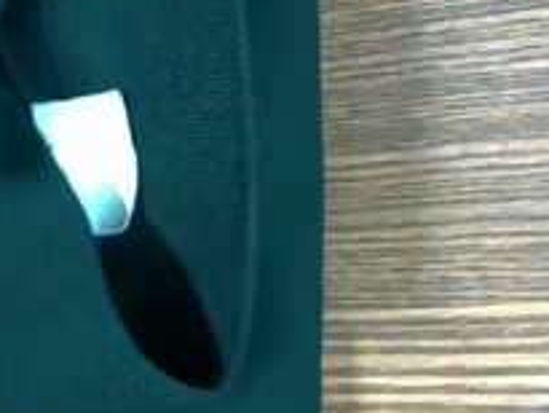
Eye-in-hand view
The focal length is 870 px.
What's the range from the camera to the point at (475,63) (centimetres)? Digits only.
19.0
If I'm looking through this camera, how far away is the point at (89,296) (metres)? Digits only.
0.200
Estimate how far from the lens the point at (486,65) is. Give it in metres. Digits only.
0.189
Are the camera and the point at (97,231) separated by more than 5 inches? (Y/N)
Y
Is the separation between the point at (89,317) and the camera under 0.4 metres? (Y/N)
Y
